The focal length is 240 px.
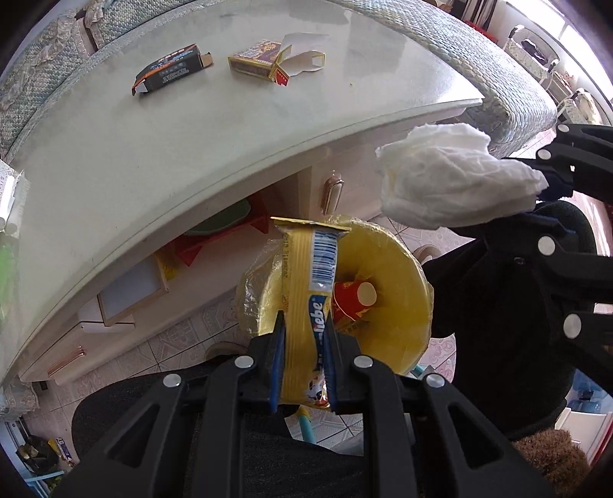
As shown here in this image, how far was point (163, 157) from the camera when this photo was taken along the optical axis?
0.560 ft

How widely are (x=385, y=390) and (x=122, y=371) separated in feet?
2.799

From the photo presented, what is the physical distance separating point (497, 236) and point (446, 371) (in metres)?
0.707

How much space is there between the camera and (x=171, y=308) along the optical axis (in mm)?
491

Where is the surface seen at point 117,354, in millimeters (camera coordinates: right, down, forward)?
(-551, 286, 493)

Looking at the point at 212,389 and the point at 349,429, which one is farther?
the point at 349,429

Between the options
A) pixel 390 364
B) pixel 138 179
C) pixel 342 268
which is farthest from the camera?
pixel 342 268

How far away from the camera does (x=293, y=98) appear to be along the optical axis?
18.6 cm

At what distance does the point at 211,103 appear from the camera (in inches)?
7.34

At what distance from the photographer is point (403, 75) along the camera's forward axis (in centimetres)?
20.4

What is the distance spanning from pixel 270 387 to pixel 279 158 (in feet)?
0.524

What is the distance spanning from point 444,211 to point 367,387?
60 millimetres

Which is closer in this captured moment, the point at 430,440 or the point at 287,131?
the point at 430,440

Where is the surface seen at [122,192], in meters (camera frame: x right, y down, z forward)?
(-0.166, -0.060, 0.163)

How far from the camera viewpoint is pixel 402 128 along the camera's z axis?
0.206 m

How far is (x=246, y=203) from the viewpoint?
47.2cm

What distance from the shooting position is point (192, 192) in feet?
0.533

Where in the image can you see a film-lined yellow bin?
(394, 284)

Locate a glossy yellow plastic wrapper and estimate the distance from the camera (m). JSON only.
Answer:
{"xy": [302, 291], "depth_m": 0.104}
